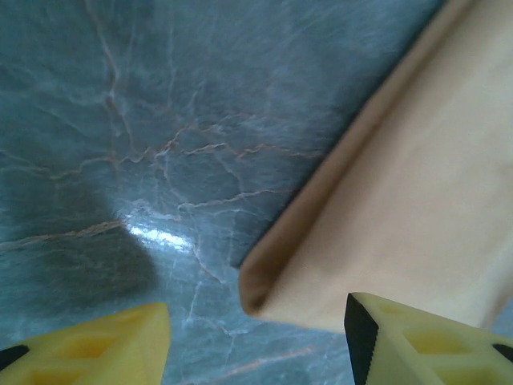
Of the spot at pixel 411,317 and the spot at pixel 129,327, the spot at pixel 411,317 is higher.
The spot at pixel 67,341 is 24 millimeters above the table.
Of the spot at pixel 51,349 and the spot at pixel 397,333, the spot at pixel 51,349 is lower.
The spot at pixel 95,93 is 0 millimeters above the table.
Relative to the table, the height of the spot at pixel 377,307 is 43 millimeters.
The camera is 73 millimeters above the table.
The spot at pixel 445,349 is 57 millimeters above the table.
